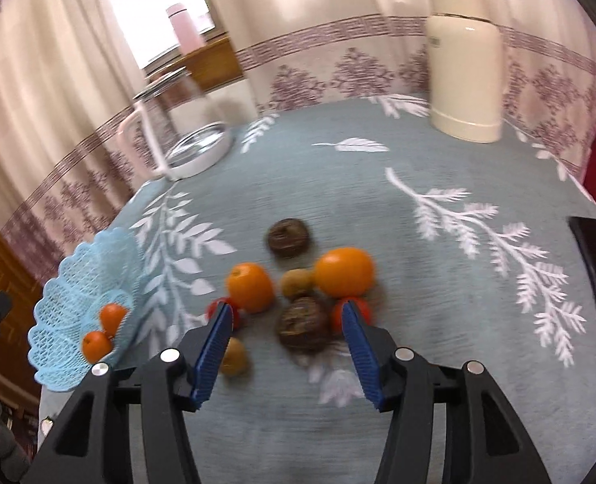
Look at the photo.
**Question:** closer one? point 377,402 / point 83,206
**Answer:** That's point 377,402.

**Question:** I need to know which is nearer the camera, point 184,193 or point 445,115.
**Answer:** Point 445,115 is the nearer one.

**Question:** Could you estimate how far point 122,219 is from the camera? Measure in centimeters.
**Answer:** 37.6 centimeters.

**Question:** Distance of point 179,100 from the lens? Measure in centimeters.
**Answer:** I'd estimate 34.7 centimeters.

